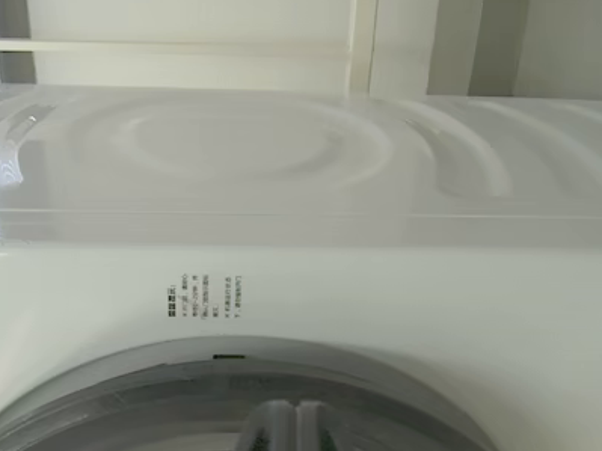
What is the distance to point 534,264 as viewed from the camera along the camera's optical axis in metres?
0.443

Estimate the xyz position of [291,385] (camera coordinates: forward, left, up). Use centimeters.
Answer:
(41.9, 0.5, -9.2)

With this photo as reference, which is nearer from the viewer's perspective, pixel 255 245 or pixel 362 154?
pixel 255 245

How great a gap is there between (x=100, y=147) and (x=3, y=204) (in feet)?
0.386

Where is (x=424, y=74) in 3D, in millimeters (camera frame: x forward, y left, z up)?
(1211, -196, 237)

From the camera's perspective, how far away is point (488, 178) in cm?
53.7

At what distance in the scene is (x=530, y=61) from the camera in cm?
109.1

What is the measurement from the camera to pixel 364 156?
568mm

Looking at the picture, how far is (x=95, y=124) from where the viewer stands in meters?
0.612

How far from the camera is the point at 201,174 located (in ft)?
1.708

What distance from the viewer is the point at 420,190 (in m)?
0.510

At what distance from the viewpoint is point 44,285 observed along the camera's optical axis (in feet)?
1.383

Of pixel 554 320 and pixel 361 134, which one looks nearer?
pixel 554 320

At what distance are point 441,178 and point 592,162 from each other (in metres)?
0.130

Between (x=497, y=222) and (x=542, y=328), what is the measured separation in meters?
0.072

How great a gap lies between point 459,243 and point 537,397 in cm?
12.8

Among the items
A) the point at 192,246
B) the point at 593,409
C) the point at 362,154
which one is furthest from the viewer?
the point at 362,154

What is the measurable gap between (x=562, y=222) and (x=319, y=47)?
2.427 ft

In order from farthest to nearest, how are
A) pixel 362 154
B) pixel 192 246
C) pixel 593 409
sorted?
1. pixel 362 154
2. pixel 593 409
3. pixel 192 246

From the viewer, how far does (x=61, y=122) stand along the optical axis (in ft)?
2.015

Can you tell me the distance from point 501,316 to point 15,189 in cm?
32.2

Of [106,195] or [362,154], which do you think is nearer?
[106,195]

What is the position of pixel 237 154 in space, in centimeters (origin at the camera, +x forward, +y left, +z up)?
(55.8, 4.7, 5.2)
